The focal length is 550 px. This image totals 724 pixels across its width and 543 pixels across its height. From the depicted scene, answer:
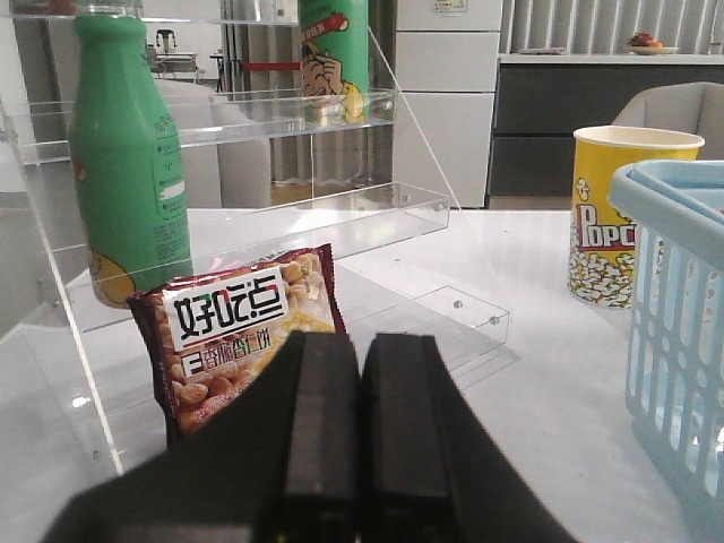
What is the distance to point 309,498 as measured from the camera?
7.0 cm

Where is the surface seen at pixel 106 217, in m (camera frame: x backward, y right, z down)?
(-0.347, -0.159, -0.018)

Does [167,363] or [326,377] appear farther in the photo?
[167,363]

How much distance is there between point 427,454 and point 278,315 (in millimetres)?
308

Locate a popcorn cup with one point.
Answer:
(617, 216)

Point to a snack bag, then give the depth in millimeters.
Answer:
(243, 333), 360 millimeters

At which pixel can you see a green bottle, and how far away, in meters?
[126, 158], 0.336 meters

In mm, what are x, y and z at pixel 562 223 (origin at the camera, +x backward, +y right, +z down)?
(-863, 310, -36)

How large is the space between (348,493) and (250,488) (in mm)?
13

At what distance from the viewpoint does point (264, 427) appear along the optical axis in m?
0.080

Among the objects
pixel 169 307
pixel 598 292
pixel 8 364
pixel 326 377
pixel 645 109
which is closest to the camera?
pixel 326 377

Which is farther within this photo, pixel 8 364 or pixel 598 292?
pixel 598 292

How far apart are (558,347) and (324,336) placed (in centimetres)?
45.6

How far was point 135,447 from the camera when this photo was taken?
391 millimetres

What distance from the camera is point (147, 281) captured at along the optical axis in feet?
1.177

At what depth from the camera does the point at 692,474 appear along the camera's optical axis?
1.079 ft

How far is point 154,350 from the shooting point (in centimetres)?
33.4

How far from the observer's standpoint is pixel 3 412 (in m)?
0.429

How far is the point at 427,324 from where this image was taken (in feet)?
1.846

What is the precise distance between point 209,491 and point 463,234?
77.8 centimetres
